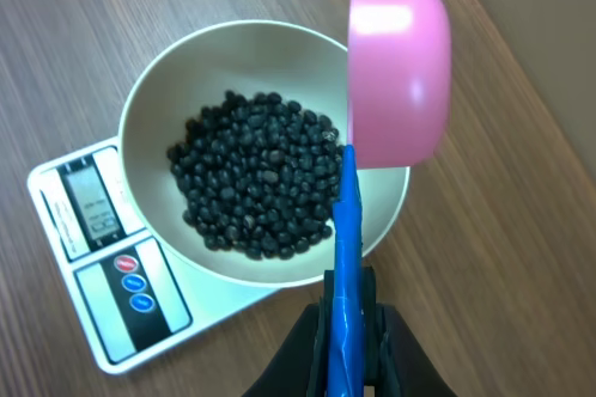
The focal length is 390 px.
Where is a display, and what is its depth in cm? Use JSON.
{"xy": [95, 205], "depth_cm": 26.8}
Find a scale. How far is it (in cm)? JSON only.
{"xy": [147, 300], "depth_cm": 25.8}
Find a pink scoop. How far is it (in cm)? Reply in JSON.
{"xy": [393, 140], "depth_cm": 13.9}
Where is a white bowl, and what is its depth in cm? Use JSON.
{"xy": [249, 56], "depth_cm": 26.9}
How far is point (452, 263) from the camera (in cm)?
34.8
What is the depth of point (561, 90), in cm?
42.1
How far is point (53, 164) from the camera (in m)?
0.270
